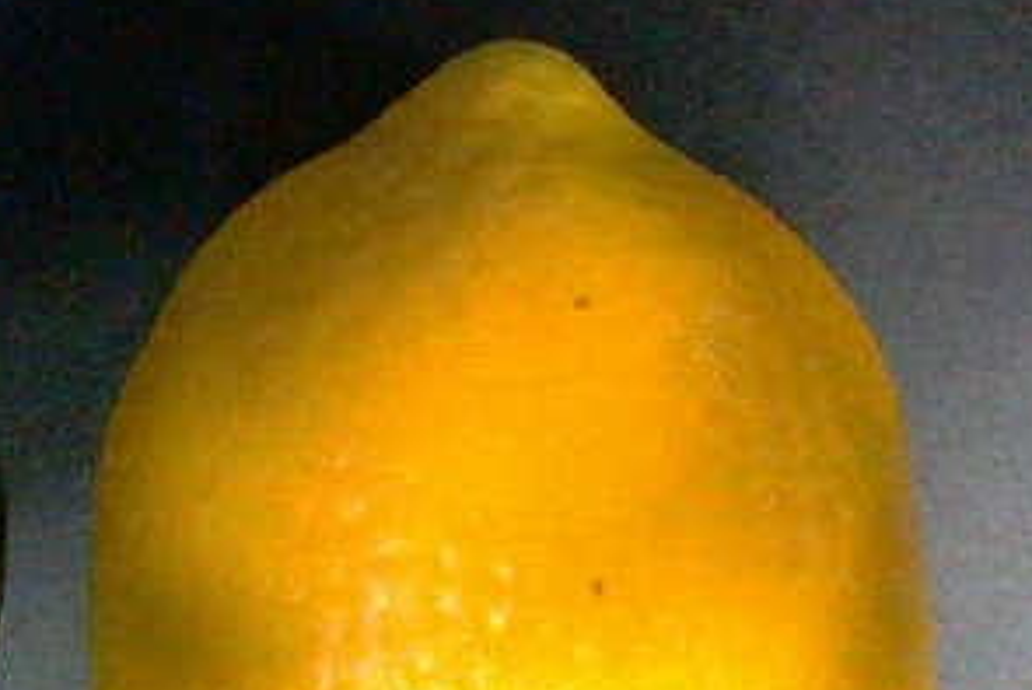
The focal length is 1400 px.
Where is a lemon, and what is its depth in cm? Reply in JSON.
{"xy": [519, 565], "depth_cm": 8.0}
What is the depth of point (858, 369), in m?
0.097
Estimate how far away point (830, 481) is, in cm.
8.8
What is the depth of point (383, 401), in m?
0.084
